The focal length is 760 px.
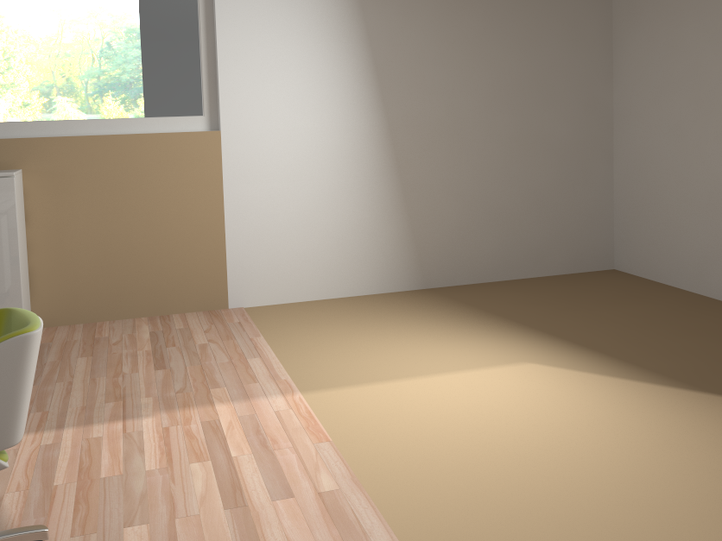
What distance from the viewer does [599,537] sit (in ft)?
8.48

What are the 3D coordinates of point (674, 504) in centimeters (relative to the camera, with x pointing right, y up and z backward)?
(109, -80, -277)

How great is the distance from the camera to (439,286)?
6123mm

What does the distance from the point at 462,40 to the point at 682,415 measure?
11.1 feet

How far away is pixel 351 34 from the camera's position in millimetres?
5525

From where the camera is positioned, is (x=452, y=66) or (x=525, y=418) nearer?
(x=525, y=418)

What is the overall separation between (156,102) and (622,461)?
12.6 feet

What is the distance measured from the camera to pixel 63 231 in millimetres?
5194

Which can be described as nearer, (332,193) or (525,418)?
(525,418)

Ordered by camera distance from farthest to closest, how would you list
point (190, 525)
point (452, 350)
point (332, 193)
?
1. point (332, 193)
2. point (452, 350)
3. point (190, 525)

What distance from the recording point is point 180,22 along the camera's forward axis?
5.25m

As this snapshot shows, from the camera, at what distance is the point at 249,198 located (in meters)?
5.53

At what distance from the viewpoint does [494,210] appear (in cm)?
615

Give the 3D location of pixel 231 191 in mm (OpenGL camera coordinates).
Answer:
(-944, 576, -5484)

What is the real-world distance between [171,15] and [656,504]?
4.30m

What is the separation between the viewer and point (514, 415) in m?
3.57

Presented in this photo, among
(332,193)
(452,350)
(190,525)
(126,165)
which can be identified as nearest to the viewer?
(190,525)

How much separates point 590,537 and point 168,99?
404 cm

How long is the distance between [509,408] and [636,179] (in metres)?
3.25

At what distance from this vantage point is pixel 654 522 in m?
2.66

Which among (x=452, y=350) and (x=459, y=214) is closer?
(x=452, y=350)

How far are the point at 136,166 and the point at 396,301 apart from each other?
211 centimetres

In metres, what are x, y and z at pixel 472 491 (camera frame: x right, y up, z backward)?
(0.41, -0.80, -2.90)
